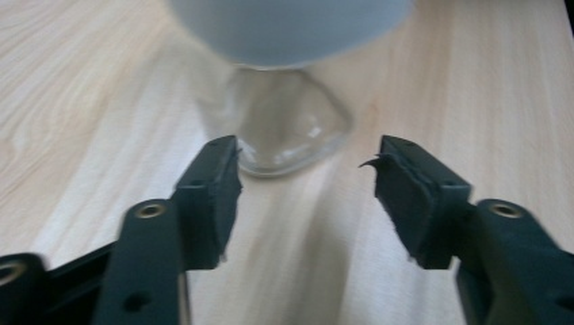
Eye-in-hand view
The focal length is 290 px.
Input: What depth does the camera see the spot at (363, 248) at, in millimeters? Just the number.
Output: 125
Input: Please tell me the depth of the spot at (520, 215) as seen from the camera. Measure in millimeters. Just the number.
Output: 68
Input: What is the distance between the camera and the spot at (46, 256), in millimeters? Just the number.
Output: 117
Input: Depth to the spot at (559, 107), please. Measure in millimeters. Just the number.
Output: 172
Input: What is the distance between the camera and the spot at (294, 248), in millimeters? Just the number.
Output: 124
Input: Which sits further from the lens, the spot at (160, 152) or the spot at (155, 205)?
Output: spot at (160, 152)
